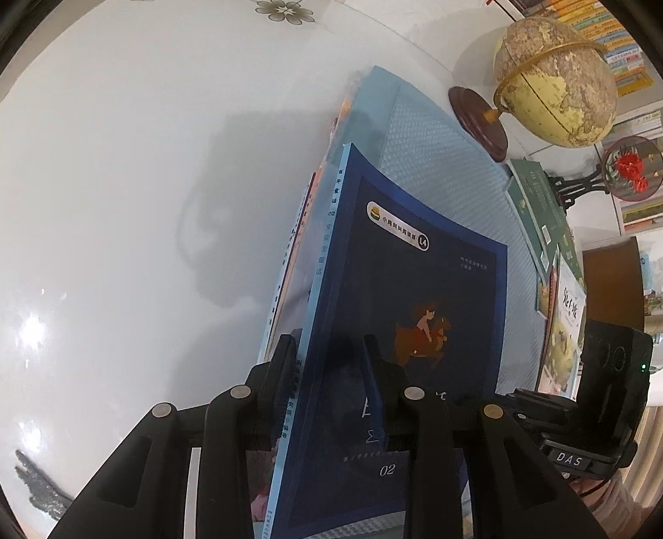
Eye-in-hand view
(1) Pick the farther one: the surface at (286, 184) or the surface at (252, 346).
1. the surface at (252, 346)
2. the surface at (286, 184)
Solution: 2.
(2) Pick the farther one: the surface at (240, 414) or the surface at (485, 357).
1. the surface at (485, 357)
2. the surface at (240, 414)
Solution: 1.
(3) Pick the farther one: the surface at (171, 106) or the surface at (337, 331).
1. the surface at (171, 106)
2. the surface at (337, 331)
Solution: 1.
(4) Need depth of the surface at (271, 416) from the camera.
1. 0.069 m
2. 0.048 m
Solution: 1.
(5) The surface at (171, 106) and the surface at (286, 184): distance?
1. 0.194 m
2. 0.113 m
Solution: 2.
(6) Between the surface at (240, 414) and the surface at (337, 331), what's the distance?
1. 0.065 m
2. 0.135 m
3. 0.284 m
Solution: 1.
